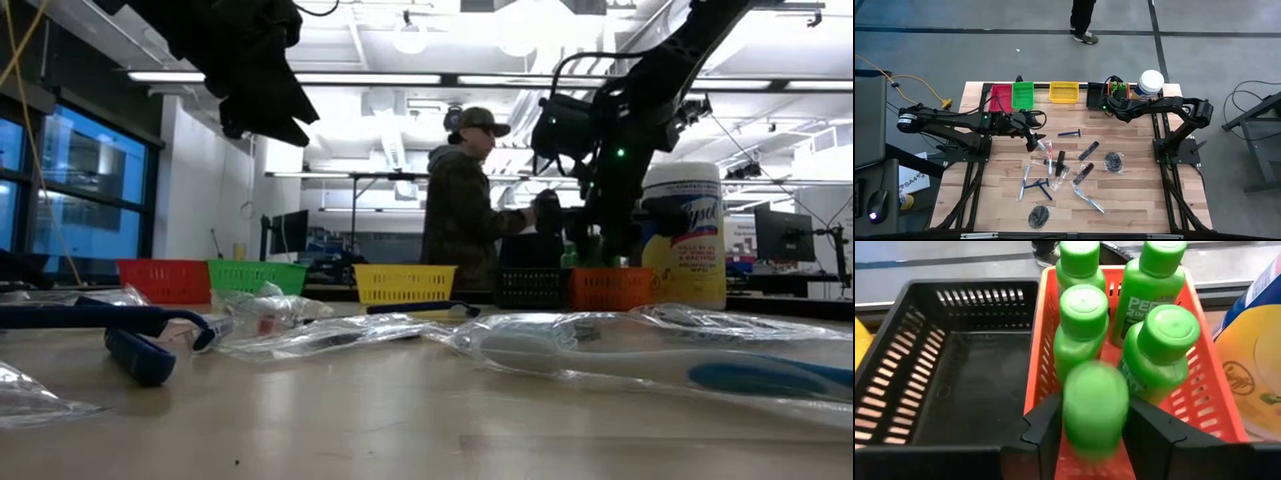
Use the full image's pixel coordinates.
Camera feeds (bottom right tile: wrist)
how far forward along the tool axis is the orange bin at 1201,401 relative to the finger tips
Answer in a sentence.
For the fingertips to be even with the orange bin at 1201,401, the arm must advance 2.0 centimetres.

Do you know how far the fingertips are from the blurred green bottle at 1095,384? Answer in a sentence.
The straight-line distance between the gripper tips and the blurred green bottle at 1095,384 is 2.3 centimetres.

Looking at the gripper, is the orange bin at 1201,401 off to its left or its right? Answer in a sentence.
In the photo, the orange bin at 1201,401 is found to the right of the gripper.

